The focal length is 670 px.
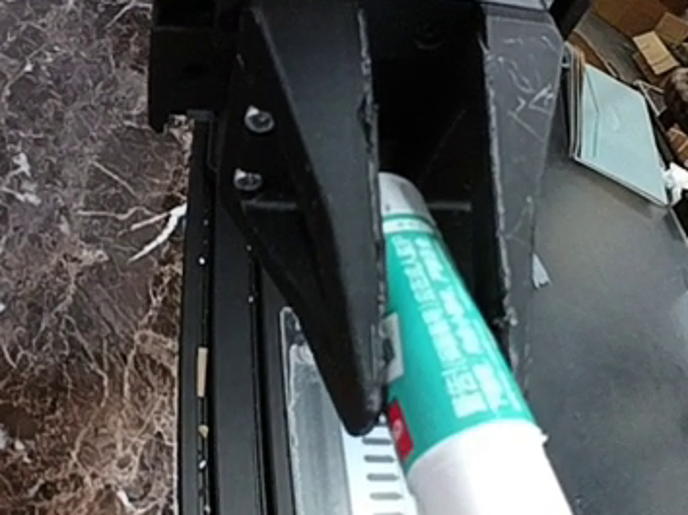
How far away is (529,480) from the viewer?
0.295 feet

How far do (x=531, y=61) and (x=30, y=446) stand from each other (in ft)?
0.914

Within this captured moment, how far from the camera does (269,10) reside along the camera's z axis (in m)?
0.114

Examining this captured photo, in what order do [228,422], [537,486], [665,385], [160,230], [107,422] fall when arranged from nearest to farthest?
[537,486] < [107,422] < [228,422] < [160,230] < [665,385]

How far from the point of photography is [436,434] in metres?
0.097

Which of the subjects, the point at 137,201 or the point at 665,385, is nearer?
the point at 137,201

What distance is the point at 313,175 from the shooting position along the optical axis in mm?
111

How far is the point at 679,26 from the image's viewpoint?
3047 millimetres

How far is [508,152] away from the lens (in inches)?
4.76

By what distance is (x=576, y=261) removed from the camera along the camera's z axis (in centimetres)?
53.1

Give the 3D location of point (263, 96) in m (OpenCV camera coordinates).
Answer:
(-0.015, -0.029, 0.119)

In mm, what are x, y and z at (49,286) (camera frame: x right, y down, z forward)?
(-162, 16, 343)

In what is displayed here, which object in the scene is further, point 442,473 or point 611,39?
point 611,39

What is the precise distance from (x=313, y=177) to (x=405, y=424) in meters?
0.043

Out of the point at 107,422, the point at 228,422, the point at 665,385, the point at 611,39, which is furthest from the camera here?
the point at 611,39

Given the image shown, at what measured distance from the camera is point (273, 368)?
1.198 ft

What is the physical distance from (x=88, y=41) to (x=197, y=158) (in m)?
0.143

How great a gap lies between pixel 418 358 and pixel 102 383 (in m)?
0.259

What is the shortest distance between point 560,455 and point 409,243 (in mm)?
330

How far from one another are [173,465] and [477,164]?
0.247 meters

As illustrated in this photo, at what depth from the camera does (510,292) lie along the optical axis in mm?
116

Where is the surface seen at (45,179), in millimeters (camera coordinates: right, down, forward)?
(-184, -47, 382)

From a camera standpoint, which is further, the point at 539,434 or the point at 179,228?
the point at 179,228
